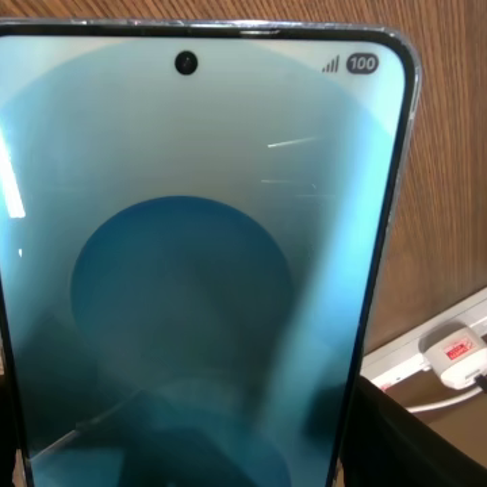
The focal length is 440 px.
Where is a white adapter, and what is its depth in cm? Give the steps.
Position in the image: (456, 351)
Opposite edges: (441, 329), (474, 378)
Size in the image = sqrt((474 - 441)**2 + (378 - 329)**2) = 59 px
True size ~ 5.1 cm
Distance from the camera = focal length * true size / size in the image = 440 * 5.1 / 59 = 38.0 cm
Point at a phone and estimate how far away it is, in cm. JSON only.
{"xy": [188, 144], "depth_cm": 7.1}
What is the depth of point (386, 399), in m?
0.08
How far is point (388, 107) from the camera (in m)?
0.07
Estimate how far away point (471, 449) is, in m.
0.68
